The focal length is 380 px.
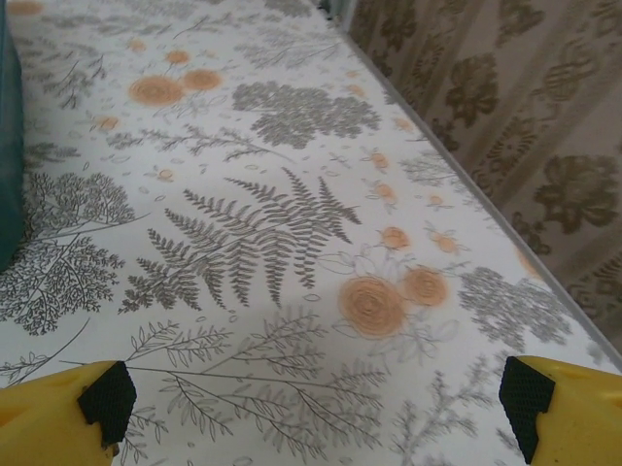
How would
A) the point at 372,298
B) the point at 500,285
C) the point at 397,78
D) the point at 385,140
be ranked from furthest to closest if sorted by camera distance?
1. the point at 397,78
2. the point at 385,140
3. the point at 500,285
4. the point at 372,298

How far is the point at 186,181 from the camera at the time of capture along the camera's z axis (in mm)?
254

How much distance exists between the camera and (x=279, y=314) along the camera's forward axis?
0.211 meters

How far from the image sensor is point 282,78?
0.352 meters

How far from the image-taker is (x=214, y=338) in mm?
195

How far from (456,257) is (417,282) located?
0.040 metres

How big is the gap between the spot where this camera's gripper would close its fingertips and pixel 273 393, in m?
0.104

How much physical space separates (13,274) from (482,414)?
10.09 inches

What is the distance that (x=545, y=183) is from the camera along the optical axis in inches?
12.71

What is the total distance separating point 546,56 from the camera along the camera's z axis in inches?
11.74

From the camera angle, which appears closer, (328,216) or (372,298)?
(372,298)

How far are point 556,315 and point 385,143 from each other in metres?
0.182

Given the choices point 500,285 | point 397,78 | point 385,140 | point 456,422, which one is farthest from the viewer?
point 397,78

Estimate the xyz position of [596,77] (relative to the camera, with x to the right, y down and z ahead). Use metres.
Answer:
(0.203, -0.112, 0.269)

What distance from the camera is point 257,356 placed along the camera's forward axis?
19.4cm

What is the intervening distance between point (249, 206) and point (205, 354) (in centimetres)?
10.2

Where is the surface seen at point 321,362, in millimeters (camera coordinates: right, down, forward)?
(4, 68, 200)

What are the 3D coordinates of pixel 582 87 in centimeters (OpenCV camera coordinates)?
(20.0, -10.8, 27.9)

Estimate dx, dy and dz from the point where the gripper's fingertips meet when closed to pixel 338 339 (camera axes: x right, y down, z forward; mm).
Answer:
(12, 23, 116)

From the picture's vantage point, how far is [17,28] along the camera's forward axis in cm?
31.3

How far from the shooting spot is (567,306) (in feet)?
0.843

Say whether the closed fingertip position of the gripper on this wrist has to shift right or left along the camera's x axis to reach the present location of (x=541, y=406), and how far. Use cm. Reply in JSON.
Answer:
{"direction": "right", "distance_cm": 4.7}

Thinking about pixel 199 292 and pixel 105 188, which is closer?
pixel 199 292

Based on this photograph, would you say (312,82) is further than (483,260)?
Yes

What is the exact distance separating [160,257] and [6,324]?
76 mm

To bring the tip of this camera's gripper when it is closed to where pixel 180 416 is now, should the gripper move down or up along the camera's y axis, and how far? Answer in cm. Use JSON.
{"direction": "down", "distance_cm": 4.8}

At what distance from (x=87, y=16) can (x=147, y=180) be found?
21.6 cm
